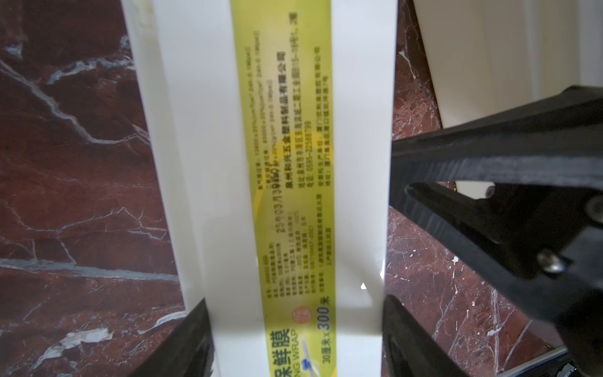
the move, not forward, that aims the claw at the yellow-green label located at 283,29 (meters)? Round it.
Answer:
left: 0.01 and up: 0.10
